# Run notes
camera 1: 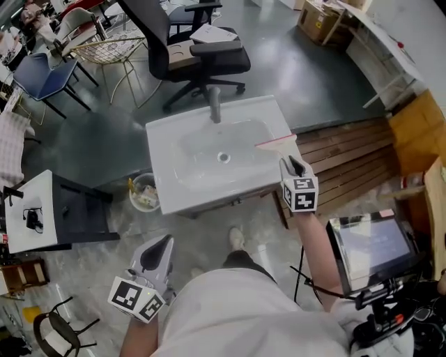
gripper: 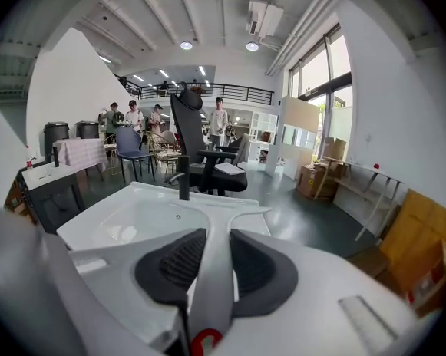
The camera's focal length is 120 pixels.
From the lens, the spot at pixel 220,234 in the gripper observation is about eleven centimetres away.
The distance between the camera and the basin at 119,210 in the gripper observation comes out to thirty-two centimetres.
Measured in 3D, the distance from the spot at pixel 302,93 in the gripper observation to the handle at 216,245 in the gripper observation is five hundred thirty-nine centimetres.
